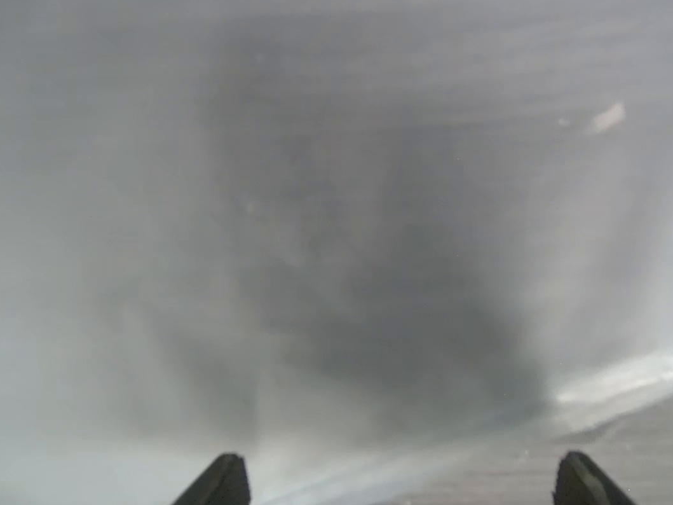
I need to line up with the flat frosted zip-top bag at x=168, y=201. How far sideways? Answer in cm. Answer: left by 4.6 centimeters
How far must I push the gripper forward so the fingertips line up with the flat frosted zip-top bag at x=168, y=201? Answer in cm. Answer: 1.8 centimeters
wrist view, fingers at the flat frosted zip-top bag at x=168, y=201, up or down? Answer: up
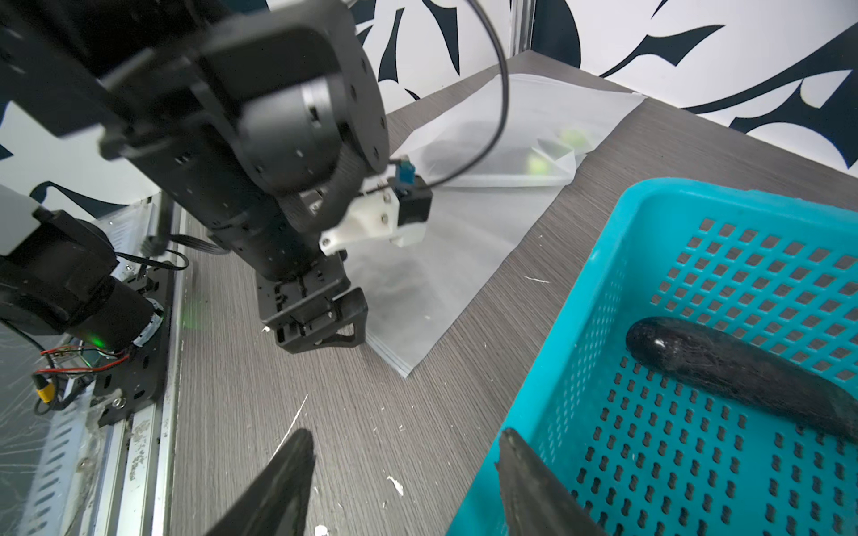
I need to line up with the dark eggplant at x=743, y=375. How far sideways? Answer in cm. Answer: right by 20.7 centimeters
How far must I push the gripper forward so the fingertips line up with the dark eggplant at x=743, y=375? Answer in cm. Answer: 8.1 centimeters
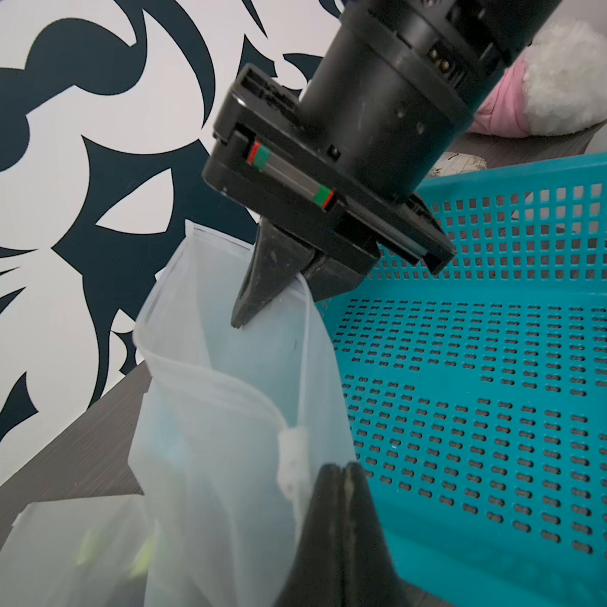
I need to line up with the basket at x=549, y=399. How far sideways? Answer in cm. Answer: right by 15.5 centimeters
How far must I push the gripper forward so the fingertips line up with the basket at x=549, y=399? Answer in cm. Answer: 12.4 centimeters
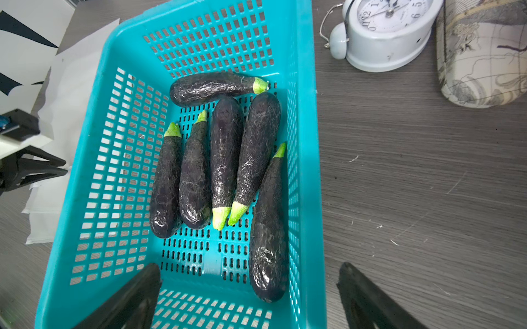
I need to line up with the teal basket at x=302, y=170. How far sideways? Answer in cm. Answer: right by 3.3 centimeters
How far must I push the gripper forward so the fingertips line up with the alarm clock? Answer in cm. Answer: 16.0 centimeters
